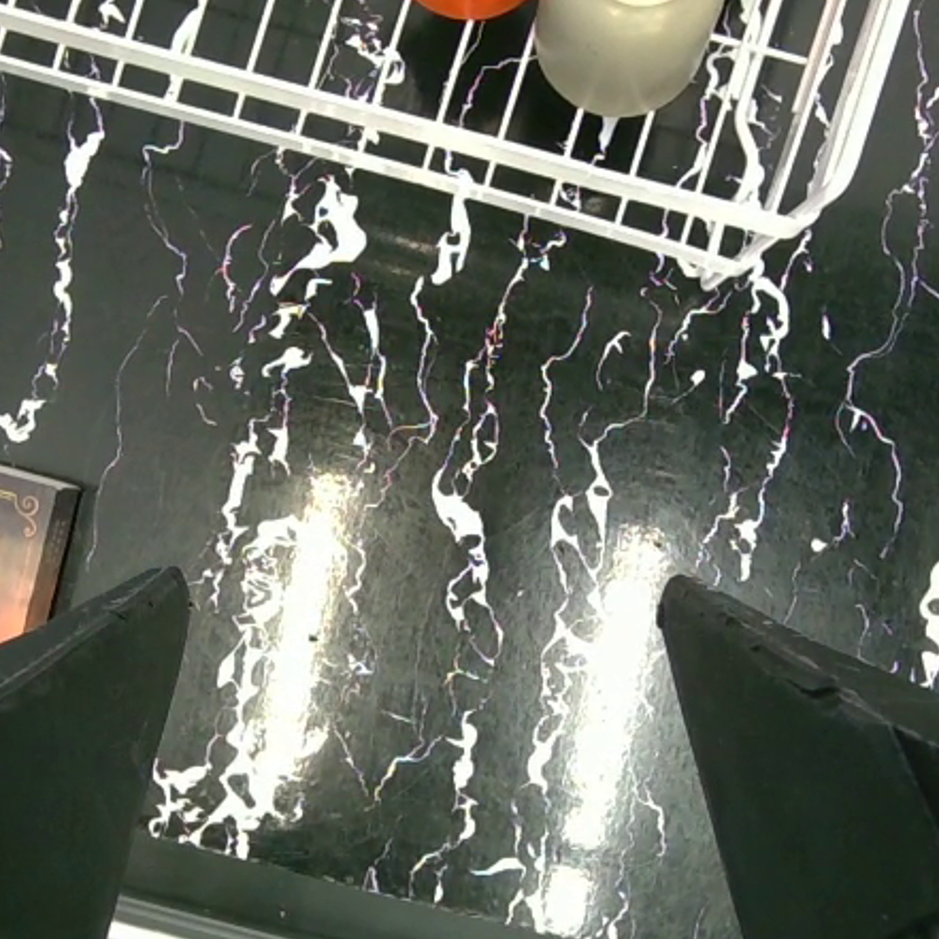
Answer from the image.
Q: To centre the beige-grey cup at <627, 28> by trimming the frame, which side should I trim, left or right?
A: Left
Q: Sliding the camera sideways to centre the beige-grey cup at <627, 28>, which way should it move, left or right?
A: Right
